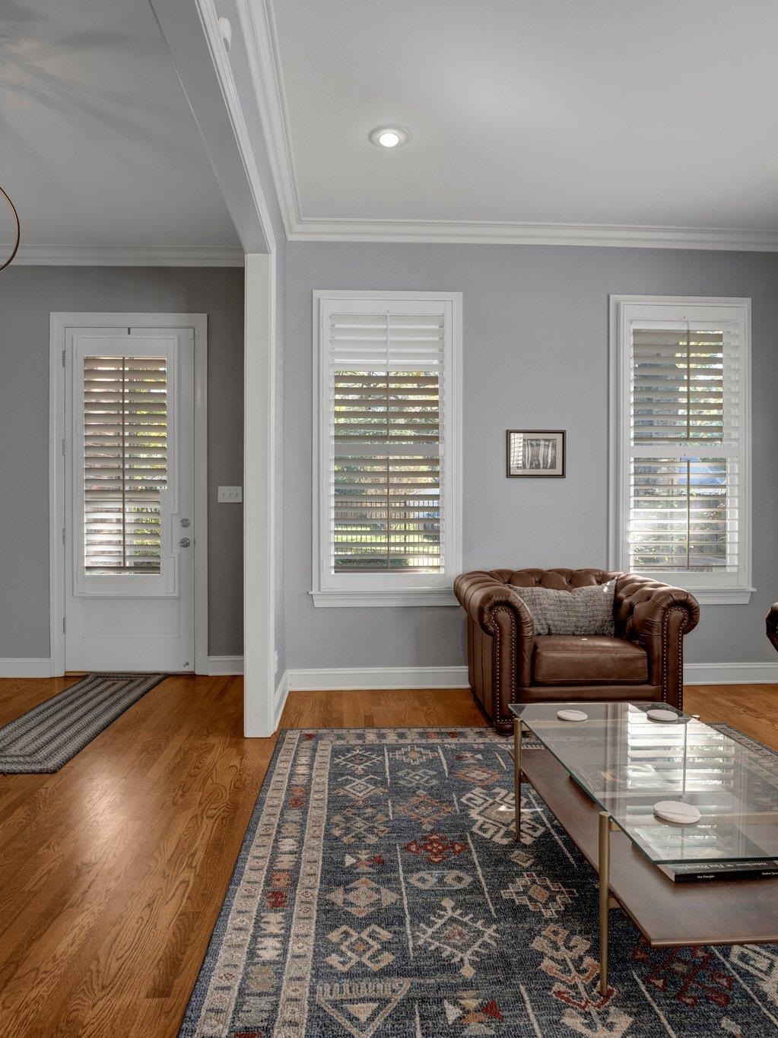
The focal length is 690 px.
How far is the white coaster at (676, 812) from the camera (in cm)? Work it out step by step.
Edge pixels: (653, 806), (700, 817)
Physical size ≈ 11.3 cm
Apparent size = √((700 - 653)² + (817 - 806)²) = 48 px
Depth = focal length × physical size / apparent size = 690 × 11.3 / 48 = 162.4 cm
